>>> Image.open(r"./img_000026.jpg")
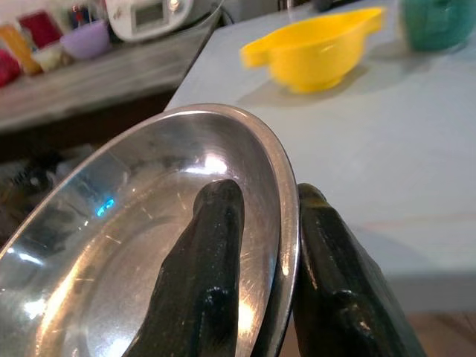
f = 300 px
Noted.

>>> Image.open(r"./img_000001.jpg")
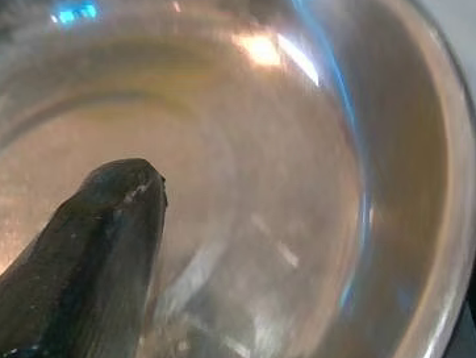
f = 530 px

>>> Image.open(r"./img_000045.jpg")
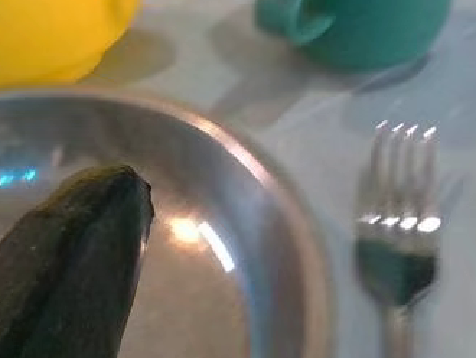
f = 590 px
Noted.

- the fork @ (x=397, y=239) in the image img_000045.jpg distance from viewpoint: 16.4 centimeters.
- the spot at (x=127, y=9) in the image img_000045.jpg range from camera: 21.9 centimeters.
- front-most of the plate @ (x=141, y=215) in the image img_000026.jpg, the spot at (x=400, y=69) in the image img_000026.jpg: The plate @ (x=141, y=215) in the image img_000026.jpg.
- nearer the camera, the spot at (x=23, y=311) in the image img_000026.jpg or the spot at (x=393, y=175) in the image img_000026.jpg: The spot at (x=23, y=311) in the image img_000026.jpg.
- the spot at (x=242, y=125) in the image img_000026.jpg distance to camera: 12.4 centimeters.
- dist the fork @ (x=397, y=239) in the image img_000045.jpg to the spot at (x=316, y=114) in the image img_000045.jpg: 6.6 centimeters.
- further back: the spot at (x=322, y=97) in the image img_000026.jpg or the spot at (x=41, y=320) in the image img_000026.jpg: The spot at (x=322, y=97) in the image img_000026.jpg.
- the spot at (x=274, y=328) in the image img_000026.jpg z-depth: 6.3 centimeters.
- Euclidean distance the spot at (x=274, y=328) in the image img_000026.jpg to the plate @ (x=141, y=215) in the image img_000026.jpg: 13.3 centimeters.
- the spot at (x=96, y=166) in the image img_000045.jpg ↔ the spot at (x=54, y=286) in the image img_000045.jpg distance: 11.9 centimeters.
